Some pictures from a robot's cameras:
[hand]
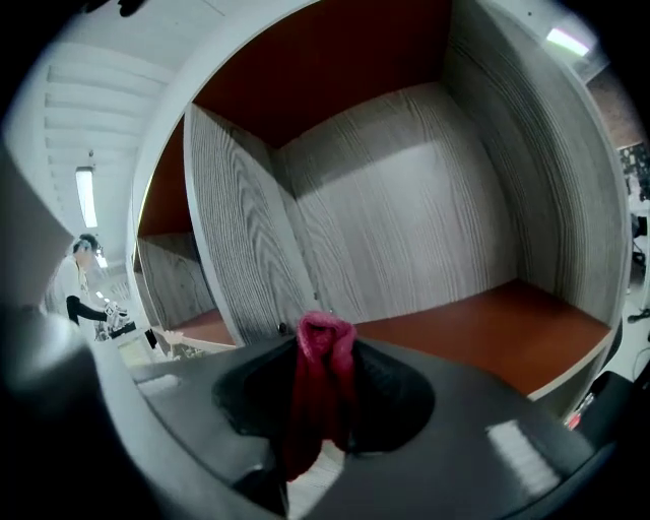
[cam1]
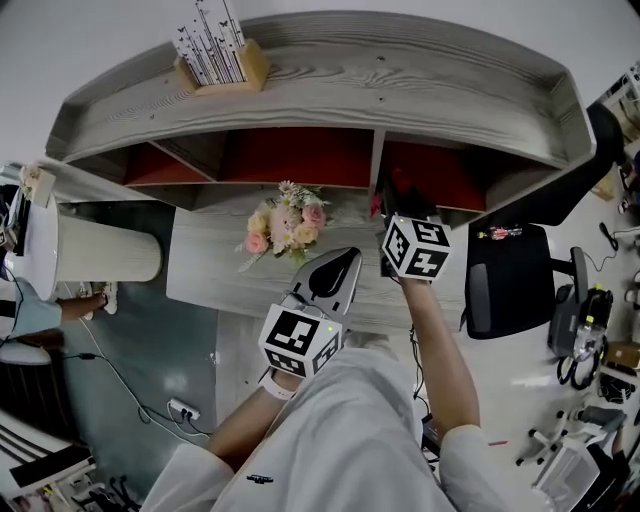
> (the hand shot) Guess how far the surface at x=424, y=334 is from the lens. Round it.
Around 0.12 metres.
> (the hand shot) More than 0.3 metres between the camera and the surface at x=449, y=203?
No.
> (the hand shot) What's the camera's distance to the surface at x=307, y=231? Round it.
Around 0.20 metres.
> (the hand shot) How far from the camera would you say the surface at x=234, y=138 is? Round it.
Around 0.12 metres.
